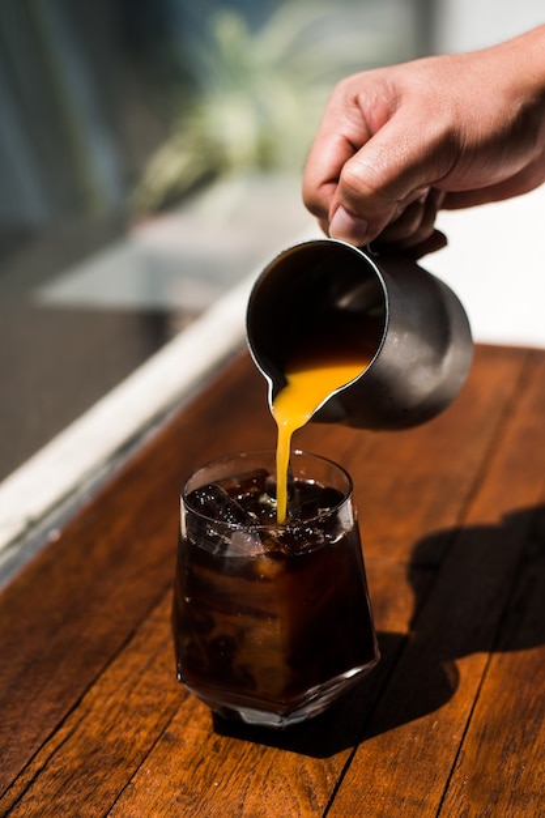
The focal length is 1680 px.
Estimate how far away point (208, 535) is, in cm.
62.8
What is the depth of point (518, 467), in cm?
84.4
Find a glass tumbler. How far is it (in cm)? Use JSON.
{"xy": [269, 589], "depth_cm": 62.2}
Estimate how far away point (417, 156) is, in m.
0.695
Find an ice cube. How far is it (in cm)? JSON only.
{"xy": [218, 506], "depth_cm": 64.3}
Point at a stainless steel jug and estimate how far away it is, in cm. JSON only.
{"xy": [375, 311], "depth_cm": 70.5}
